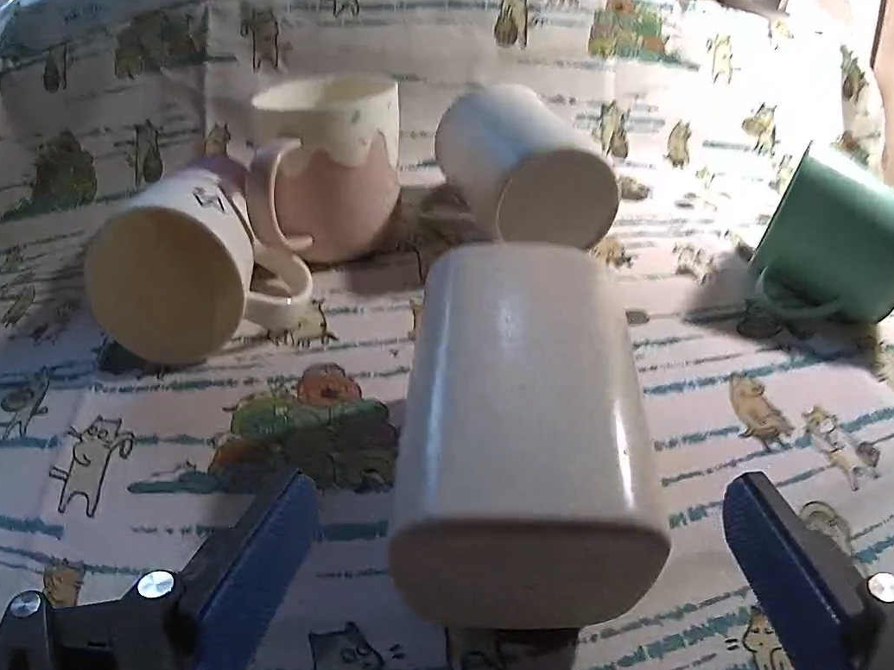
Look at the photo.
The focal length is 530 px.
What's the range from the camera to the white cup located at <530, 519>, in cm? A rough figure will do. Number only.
10

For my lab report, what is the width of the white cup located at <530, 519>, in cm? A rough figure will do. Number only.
6

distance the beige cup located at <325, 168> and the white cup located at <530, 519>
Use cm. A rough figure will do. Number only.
21

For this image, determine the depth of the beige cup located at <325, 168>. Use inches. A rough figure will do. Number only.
10

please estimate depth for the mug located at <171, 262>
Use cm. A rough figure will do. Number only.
18

